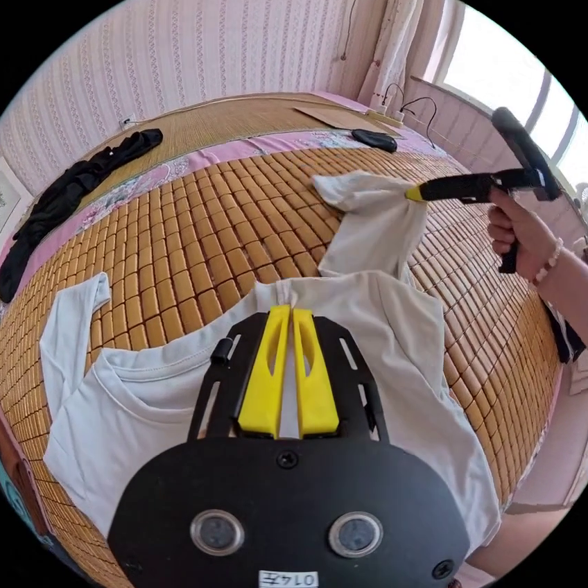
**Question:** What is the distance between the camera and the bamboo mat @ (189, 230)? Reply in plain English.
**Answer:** It's roughly 0.267 m from the lens.

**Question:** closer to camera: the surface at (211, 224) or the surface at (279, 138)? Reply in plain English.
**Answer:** The nearer one is the surface at (211, 224).

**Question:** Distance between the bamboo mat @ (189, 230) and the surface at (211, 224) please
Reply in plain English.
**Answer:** Around 0.036 m.

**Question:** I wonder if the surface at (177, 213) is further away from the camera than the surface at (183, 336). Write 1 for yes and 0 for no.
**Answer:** 1

